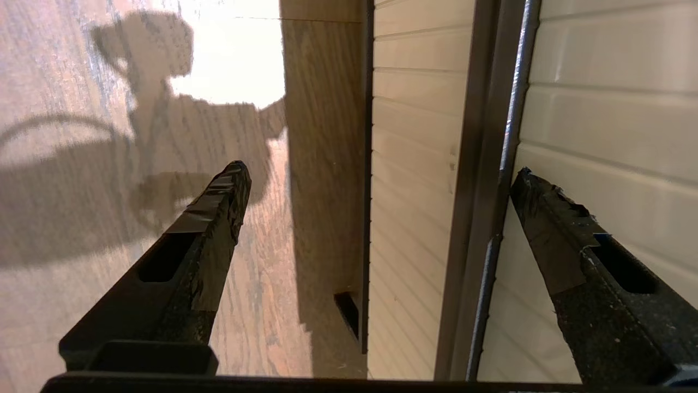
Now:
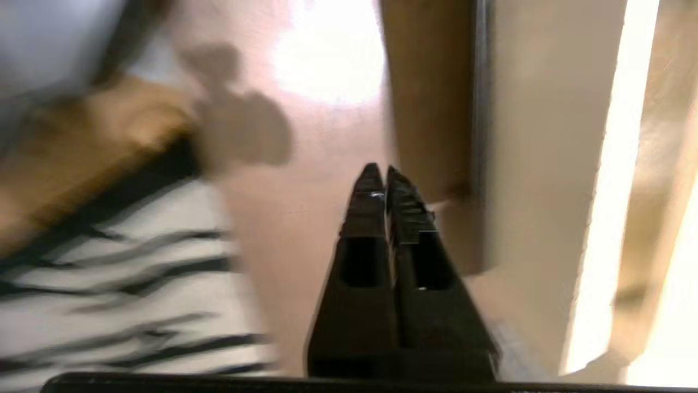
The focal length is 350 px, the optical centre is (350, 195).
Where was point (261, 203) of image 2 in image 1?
out of view
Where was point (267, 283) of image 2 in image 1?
out of view
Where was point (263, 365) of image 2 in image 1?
out of view
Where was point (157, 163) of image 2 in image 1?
out of view
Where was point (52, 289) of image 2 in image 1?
out of view
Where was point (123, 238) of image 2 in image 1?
out of view
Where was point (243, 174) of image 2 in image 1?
out of view
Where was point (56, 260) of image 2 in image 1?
out of view
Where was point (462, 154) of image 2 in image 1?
[354, 258]
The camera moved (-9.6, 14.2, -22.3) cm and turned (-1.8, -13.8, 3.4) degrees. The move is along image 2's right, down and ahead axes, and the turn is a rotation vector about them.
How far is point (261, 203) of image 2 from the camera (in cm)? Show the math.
In image 1: out of view, so can't triangulate
Depth ≈ 63.9 cm
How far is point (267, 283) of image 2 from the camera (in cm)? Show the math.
In image 1: out of view, so can't triangulate
Depth ≈ 69.6 cm
